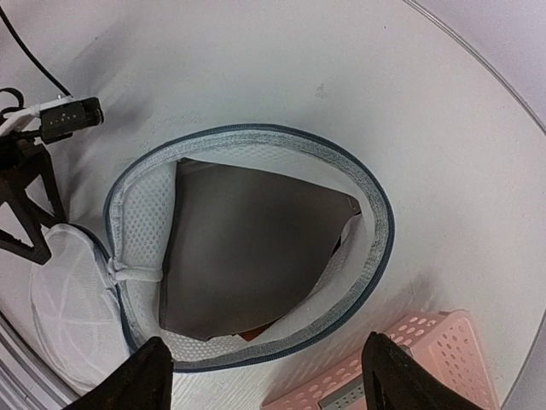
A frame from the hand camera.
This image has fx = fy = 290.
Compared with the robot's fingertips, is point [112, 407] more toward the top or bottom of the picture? Bottom.
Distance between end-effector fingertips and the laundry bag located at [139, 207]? Approx. 0.136 metres.
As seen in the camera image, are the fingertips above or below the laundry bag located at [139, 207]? Below.
